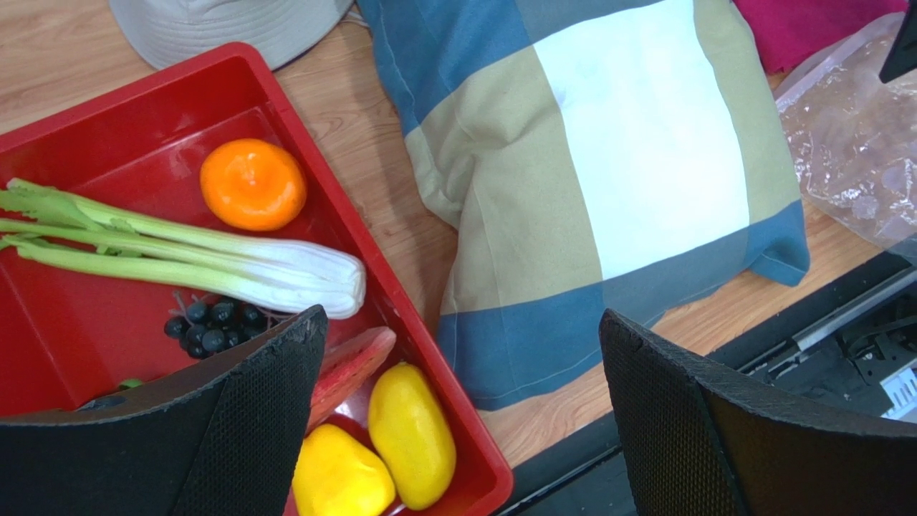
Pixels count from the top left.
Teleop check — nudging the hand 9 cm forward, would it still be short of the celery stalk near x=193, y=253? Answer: yes
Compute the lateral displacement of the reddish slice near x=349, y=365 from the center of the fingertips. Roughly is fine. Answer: left by 9 cm
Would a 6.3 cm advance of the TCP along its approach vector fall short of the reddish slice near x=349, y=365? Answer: yes
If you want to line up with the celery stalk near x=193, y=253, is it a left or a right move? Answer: left
